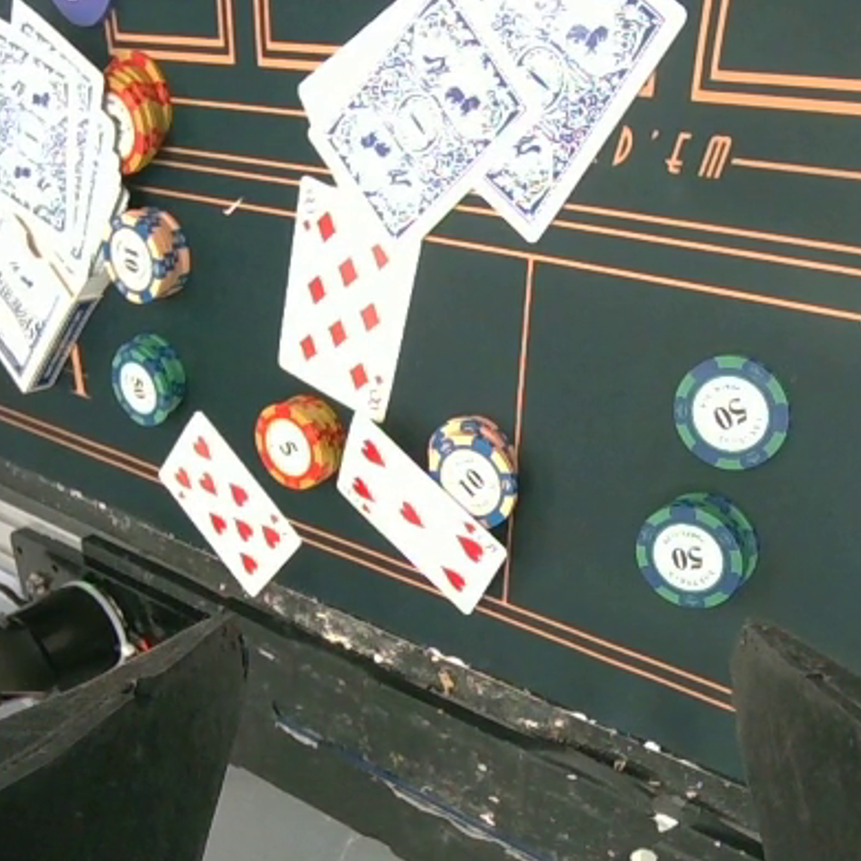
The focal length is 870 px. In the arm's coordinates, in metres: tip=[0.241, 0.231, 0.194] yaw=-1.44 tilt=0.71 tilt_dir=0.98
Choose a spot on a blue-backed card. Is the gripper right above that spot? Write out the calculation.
Blue-backed card: at (415, 106)
Spot straight below the gripper: (773, 402)
Gap right in the image ≈ -0.143 m
Gap up in the image ≈ 0.089 m
Image right, in the arm's axes = (cos(yaw), sin(yaw)) = (cos(-1.44), sin(-1.44)) = (0.130, -0.991)
Image up, in the arm's axes = (-sin(yaw), cos(yaw)) = (0.991, 0.130)
Move = gap right * image right + gap up * image up = -0.143 * (0.130, -0.991) + 0.089 * (0.991, 0.130) = (0.070, 0.153) m
New position = tip + move = (0.241, 0.231) + (0.070, 0.153) = (0.311, 0.384) m
Length of the move = sqrt(0.070^2 + 0.153^2) = 0.168 m
Lined up (within 0.02 m)? 0.168 >= 0.02, so no
